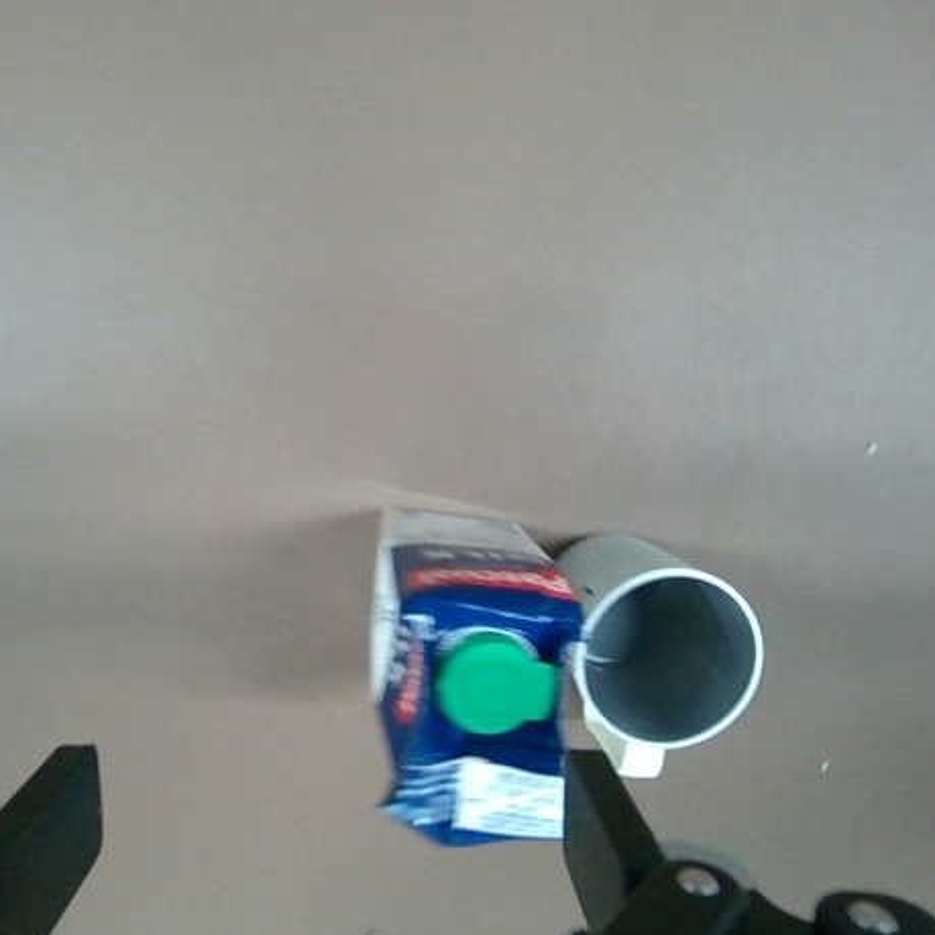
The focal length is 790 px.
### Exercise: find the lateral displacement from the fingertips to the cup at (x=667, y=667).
The lateral shift required before the jaws line up with the cup at (x=667, y=667) is 15.9 centimeters right.

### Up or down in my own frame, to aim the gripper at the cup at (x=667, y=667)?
In the gripper frame, the vertical direction toward the cup at (x=667, y=667) is down.

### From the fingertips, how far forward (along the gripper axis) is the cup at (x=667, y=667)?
To be level with the cup at (x=667, y=667), the gripper must still advance 24.5 centimeters.

